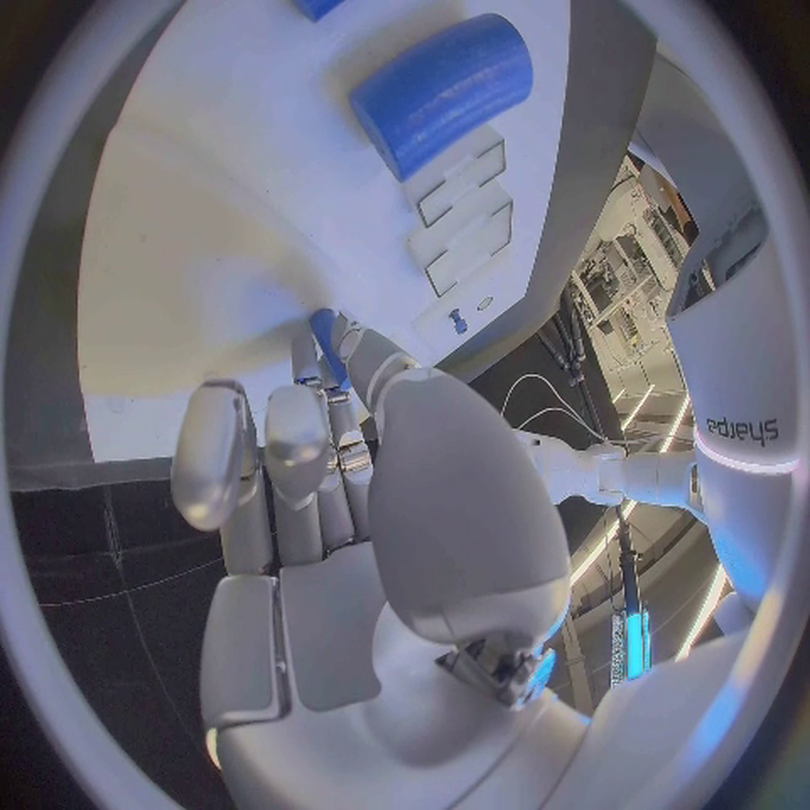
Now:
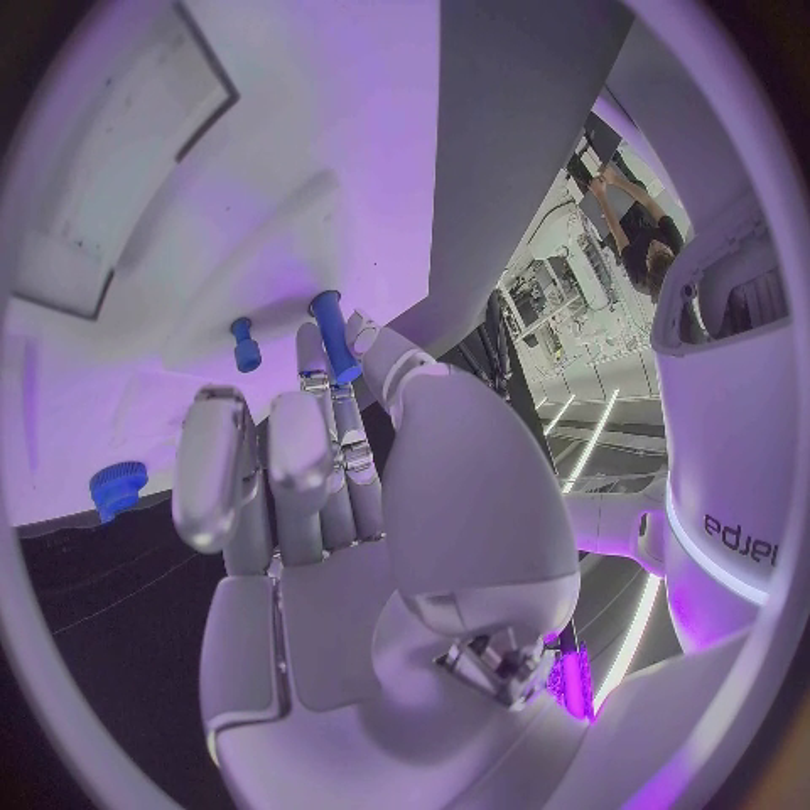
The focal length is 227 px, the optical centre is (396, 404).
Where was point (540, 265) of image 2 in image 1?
[609, 246]
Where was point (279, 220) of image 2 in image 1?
[481, 267]
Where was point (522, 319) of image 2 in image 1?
[595, 305]
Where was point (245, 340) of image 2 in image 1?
[456, 319]
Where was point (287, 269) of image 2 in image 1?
[475, 287]
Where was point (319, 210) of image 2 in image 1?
[494, 262]
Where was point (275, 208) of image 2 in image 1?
[482, 263]
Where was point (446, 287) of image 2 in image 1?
[535, 289]
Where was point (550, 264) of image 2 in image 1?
[619, 243]
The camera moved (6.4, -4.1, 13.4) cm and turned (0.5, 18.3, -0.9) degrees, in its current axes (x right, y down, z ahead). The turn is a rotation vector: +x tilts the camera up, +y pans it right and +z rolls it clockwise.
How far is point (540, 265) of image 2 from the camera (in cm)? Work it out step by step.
In image 1: (609, 246)
Lens distortion: too large to triangulate
Depth by eye ≈ 258.7 cm
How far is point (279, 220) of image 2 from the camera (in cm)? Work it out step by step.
In image 1: (481, 267)
Lens distortion: too large to triangulate
Depth by eye ≈ 7.2 cm
